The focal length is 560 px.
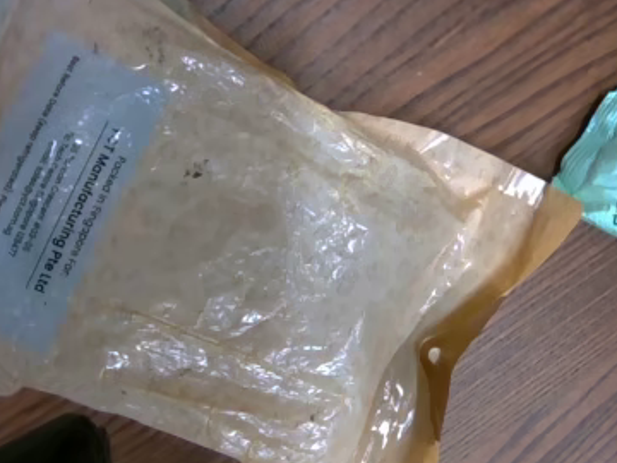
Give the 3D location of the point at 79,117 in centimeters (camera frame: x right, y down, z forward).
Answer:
(-5.8, -2.9, 15.0)

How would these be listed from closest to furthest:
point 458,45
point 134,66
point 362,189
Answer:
point 134,66, point 362,189, point 458,45

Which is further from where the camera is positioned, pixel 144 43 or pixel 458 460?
pixel 458 460

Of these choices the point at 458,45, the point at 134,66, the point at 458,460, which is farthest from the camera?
the point at 458,460

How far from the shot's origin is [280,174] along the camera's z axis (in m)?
0.164

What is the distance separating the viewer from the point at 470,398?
0.782 ft

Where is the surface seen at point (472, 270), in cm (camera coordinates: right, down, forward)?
(6.1, 1.4, 20.1)

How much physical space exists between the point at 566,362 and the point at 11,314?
8.51 inches

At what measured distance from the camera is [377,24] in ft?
0.618

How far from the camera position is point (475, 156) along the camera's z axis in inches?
7.64

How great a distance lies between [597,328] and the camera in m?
0.237

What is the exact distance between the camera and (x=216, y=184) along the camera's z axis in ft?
0.524

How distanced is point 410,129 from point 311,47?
0.043m

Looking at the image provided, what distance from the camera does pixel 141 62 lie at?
15.2 cm

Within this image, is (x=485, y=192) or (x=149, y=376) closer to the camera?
(x=149, y=376)

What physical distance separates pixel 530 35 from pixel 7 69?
0.542 feet

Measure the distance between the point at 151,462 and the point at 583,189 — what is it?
7.81 inches

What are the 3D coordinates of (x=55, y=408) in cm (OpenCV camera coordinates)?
(-9.2, 6.6, 21.4)

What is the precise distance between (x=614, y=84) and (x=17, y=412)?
10.04 inches

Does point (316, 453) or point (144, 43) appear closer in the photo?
point (144, 43)

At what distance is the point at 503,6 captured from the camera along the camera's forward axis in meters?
0.191

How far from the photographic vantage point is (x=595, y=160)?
0.649ft

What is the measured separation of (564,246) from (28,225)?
0.192 m
